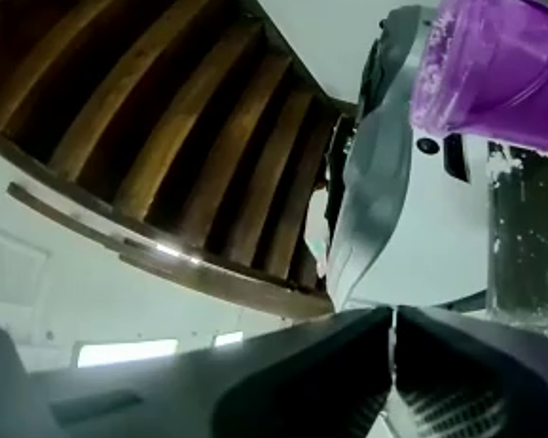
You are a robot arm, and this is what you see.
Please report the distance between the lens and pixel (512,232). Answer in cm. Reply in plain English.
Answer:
In camera coordinates, pixel (512,232) has a depth of 26.4 cm.
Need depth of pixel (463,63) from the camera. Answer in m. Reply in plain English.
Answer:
Measured from the camera, pixel (463,63) is 0.154 m away.
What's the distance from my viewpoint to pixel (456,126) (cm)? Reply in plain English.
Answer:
From the viewpoint of this photo, pixel (456,126) is 19.7 cm away.
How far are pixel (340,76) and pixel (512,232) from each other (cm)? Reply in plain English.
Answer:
Taking depth into account, pixel (340,76) and pixel (512,232) are 162.8 cm apart.
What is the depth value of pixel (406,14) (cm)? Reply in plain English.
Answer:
Pixel (406,14) appears at a camera distance of 86.0 cm.
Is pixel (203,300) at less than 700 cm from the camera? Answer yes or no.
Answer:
Yes
